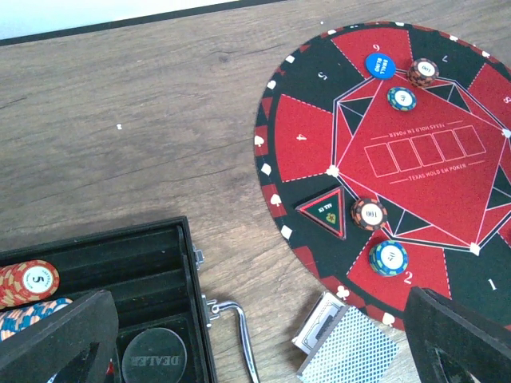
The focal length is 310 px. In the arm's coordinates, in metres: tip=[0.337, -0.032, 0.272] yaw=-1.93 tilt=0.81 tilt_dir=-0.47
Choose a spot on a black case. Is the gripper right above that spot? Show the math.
Black case: pixel (144, 263)
Going straight down, the gripper lands at: (233, 314)
Offset right in the picture ≈ -0.097 m
Offset up in the picture ≈ 0.052 m
Picture right, in the arm's axes = (cos(yaw), sin(yaw)) = (cos(-1.93), sin(-1.93)) = (-0.352, -0.936)
Picture up, in the arm's axes = (-sin(yaw), cos(yaw)) = (0.936, -0.352)
Move = offset right · picture right + offset up · picture up = -0.097 · (-0.352, -0.936) + 0.052 · (0.936, -0.352) = (0.083, 0.072) m
Goal = tip + move = (0.337, -0.032) + (0.083, 0.072) = (0.420, 0.040) m
Length of the move = √(0.083² + 0.072²) = 0.110 m
Lined up (within 0.02 m)? 0.110 ≥ 0.02, so no
